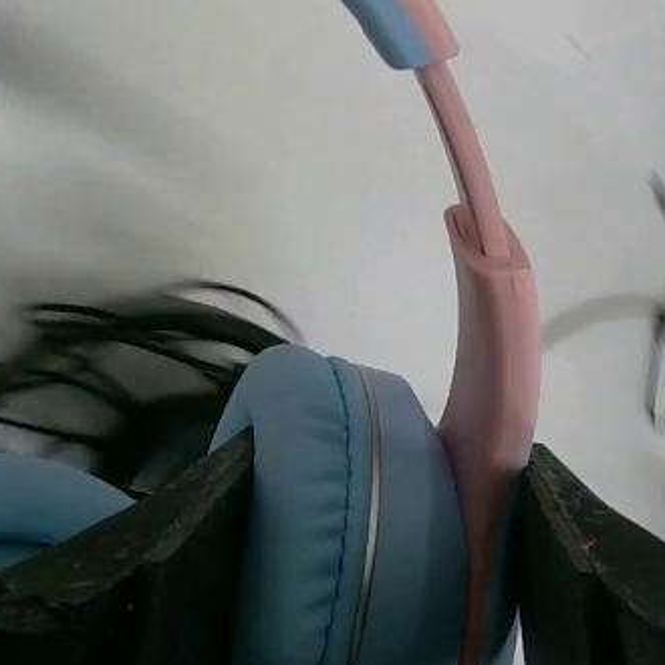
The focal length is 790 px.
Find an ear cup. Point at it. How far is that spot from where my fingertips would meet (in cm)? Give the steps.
Where the fingertips would meet: pixel (393, 450), depth ≈ 14.9 cm
Ear cup: pixel (351, 617), depth ≈ 11.3 cm
Forward = object depth - fingertip depth = 11.3 - 14.9 = -3.6 cm
Right of the fingertips ≈ -0.5 cm
Down from the fingertips ≈ 2.0 cm
Straight-line distance = sqrt(forward^2 + right^2 + down^2) = sqrt((-3.6)^2 + (-0.5)^2 + 2.0^2) = 4.1 cm
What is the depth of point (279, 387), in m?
0.138
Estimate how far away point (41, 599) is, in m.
0.073
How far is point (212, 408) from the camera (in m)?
0.259
